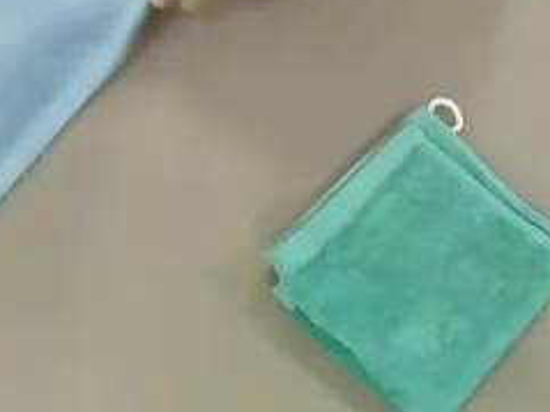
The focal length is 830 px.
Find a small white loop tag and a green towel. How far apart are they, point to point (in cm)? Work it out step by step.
Small white loop tag: at (442, 107), depth ≈ 62.7 cm
Green towel: at (417, 268), depth ≈ 58.7 cm
Offset in the image plane ≈ 13.0 cm
Depth offset = 62.7 − 58.7 = 4.0 cm
Straight-line distance = √(offset in the image plane² + depth offset²) = √(13.0² + 4.0²) = 13.6 cm
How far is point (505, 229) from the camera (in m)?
0.601
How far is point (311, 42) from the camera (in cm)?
61.5
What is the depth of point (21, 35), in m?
0.578
